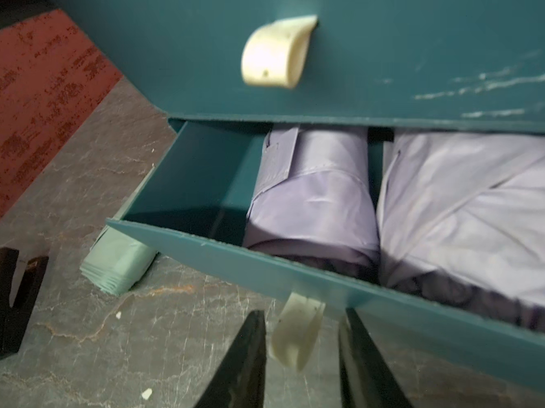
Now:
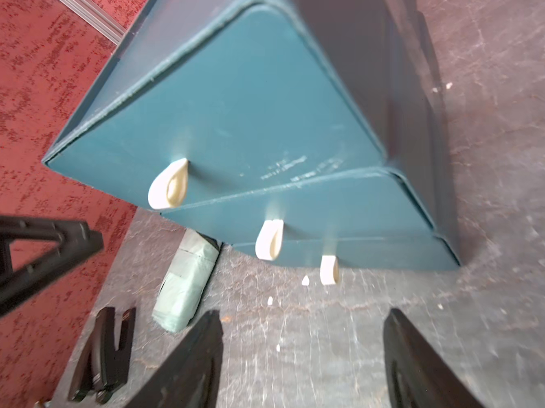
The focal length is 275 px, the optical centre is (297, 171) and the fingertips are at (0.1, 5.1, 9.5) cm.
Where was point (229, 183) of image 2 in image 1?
[346, 90]
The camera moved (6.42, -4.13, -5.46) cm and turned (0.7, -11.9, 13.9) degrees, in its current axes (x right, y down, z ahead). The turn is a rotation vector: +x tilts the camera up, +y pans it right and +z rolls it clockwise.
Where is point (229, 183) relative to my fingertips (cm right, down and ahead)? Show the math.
Match in image 1: (346, 90)
Lens distortion: small
Corrected for the turn = (346, 90) rotated by (-0.7, 11.9, -13.9) degrees = (385, 72)
Parallax in x = 385 - 229 = 156 px
Pixels from centre = 385 - 297 = 88 px
Depth = (focal length · move right - pixels from centre · move ahead) / parallax = (275 · 6.42 - 88 · (-5.46)) / 156 = (1765.5 - (-480.48)) / 156 = 2245.98 / 156 = 14.4 cm
Right of the camera = (x - centre x) · depth / focal length = (229 - 297) · 14.4 / 275 = -3.6 cm
Down from the camera = (y - centre y) · depth / focal length = (183 - 171) · 14.4 / 275 = 0.6 cm
Offset = (right, down, depth) - fingertips = (-3.6, 0.6, 14.4) - (0.1, 5.1, 9.5) = (-3.7, -4.5, 4.9) cm
Between the fingers? no
